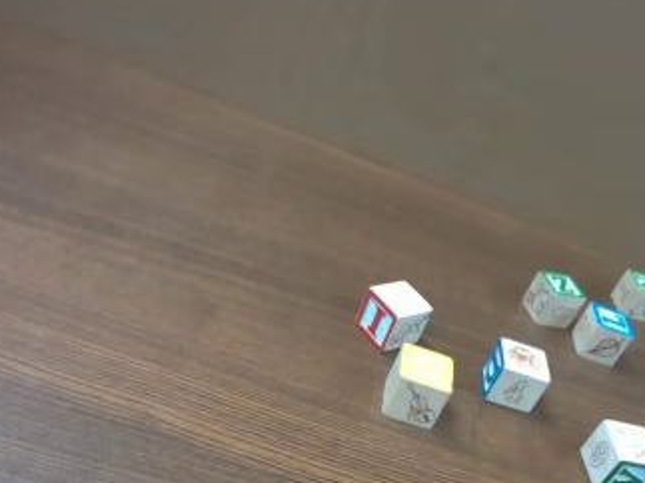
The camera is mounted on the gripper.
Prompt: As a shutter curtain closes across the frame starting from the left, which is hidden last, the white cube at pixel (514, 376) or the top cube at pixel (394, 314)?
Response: the white cube

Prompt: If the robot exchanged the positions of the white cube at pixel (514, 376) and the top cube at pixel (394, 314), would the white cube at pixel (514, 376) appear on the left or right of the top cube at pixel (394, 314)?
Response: left

